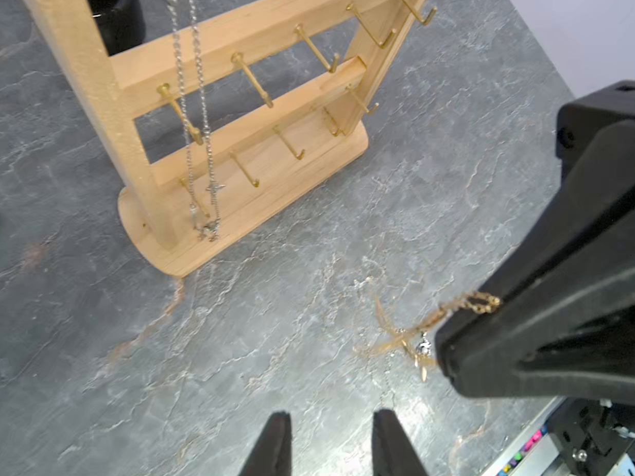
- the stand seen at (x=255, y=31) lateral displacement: Left by 1.4 inches.
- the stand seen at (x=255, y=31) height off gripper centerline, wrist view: Up by 3.7 inches.
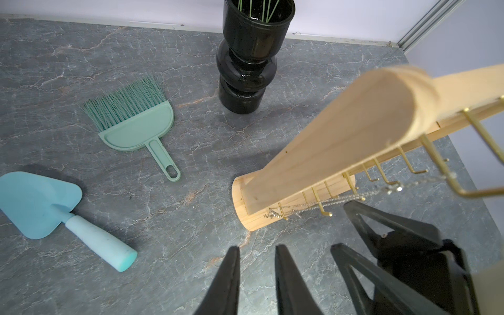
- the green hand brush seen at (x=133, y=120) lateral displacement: Left by 8.3 inches.
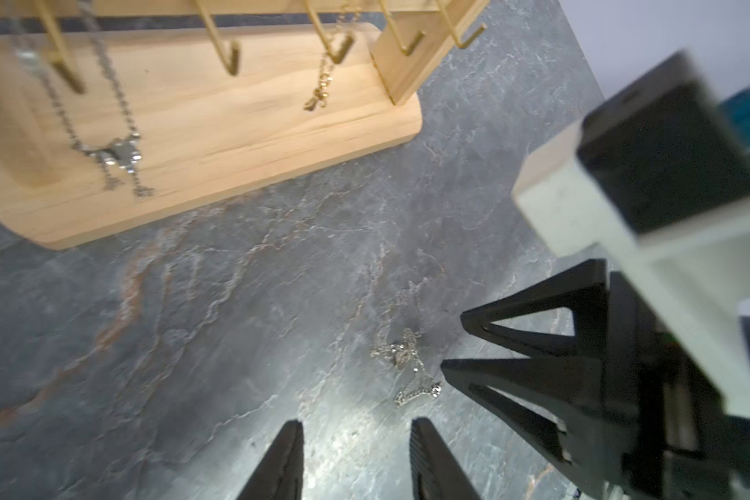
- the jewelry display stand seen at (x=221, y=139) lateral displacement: Left by 2.8 inches.
